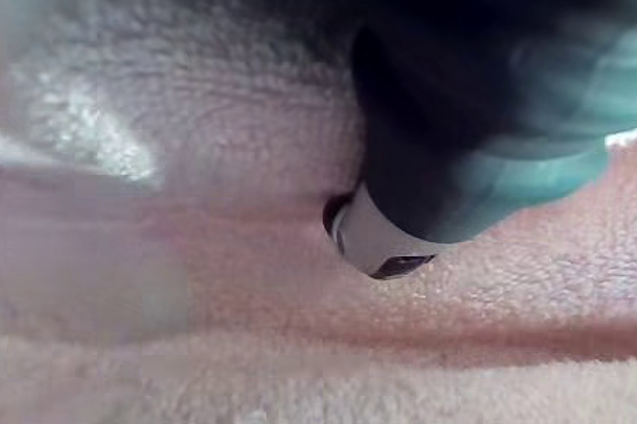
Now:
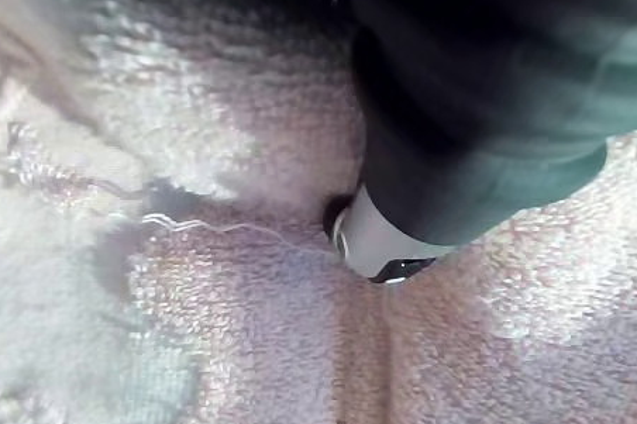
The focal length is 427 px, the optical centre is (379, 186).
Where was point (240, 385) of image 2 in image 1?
out of view
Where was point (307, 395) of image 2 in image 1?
out of view
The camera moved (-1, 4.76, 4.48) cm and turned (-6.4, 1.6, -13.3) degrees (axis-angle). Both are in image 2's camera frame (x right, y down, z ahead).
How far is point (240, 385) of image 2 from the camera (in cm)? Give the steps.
Match in image 1: out of view, so can't triangulate
Depth by eye ≈ 12.5 cm
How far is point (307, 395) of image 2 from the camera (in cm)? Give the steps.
Match in image 1: out of view, so can't triangulate
Depth by eye ≈ 12.6 cm
